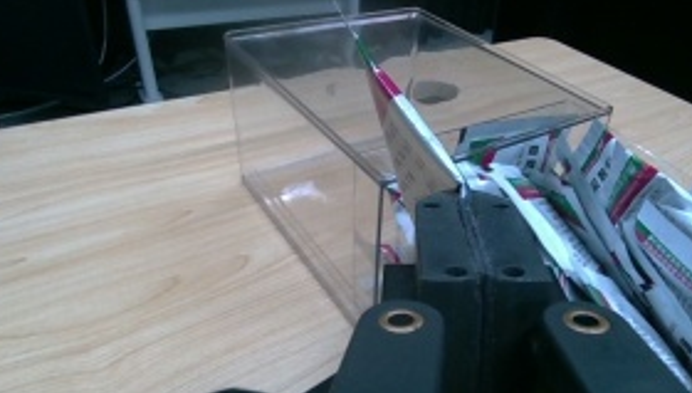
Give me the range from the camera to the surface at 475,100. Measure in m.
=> about 0.376 m
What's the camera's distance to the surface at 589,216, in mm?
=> about 250 mm
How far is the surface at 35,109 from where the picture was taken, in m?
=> about 1.724 m
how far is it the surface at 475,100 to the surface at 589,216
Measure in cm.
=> about 15.1 cm
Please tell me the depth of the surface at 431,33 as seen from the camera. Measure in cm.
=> about 40.1 cm
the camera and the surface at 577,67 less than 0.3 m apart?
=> no
